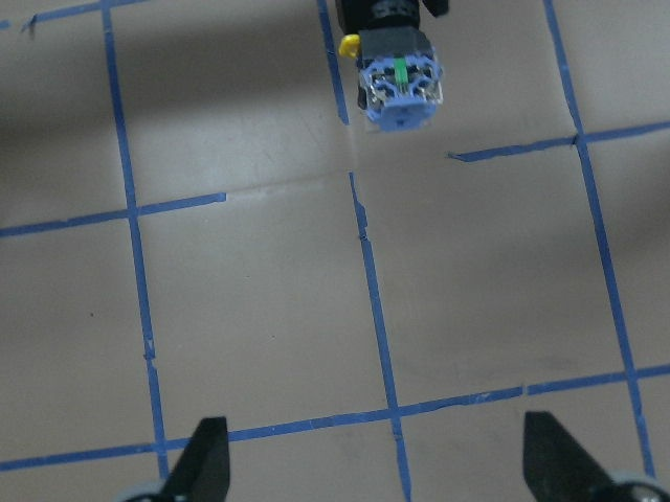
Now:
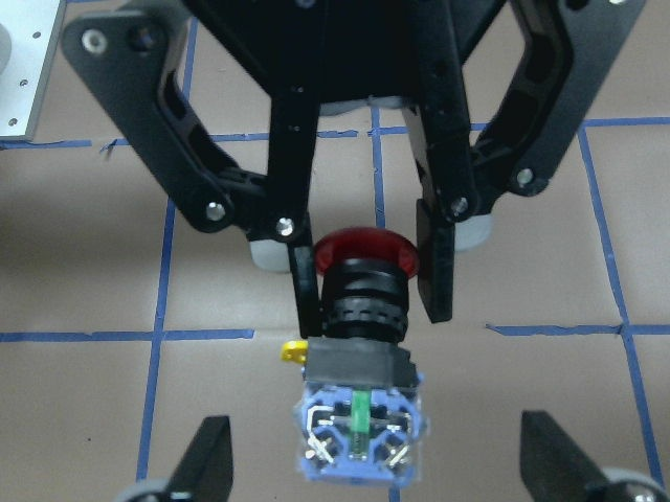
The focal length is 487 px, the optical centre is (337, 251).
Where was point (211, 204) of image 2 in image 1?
moved
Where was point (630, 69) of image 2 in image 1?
out of view
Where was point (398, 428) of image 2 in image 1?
moved
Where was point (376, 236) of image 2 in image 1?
moved
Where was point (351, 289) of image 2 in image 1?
moved
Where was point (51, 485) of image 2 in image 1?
[68, 360]
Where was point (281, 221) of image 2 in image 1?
moved
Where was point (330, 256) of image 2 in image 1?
moved
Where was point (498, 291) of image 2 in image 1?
[458, 119]
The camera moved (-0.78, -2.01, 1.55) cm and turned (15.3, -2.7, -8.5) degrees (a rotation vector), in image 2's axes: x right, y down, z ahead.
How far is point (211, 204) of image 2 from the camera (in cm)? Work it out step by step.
In image 1: it moved, so can't triangulate
Estimated depth ≈ 15.5 cm
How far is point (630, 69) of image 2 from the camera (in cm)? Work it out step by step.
In image 1: out of view, so can't triangulate
Estimated depth ≈ 59.6 cm
